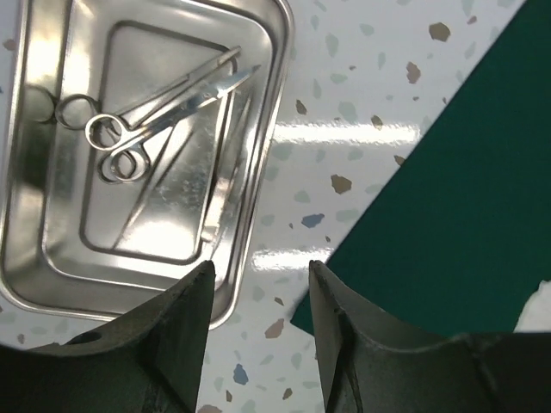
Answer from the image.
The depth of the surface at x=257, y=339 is 295 mm.
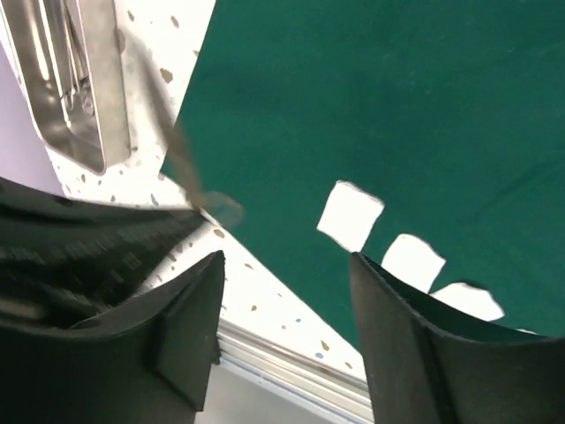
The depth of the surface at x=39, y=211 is 175 mm.
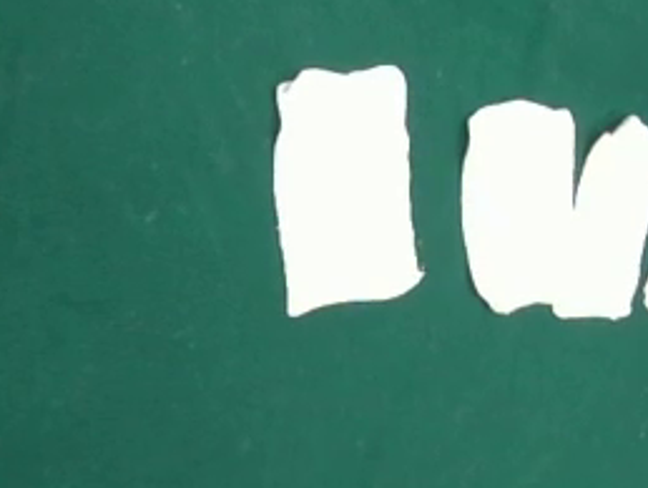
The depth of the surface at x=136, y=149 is 251 mm.
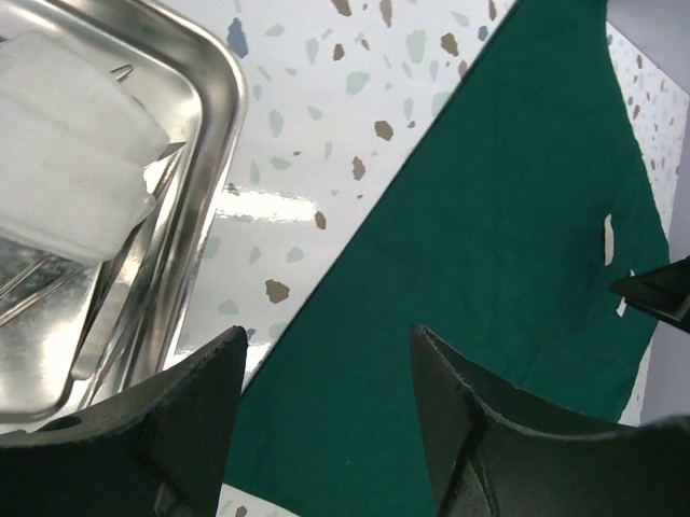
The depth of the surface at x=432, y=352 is 114 mm.
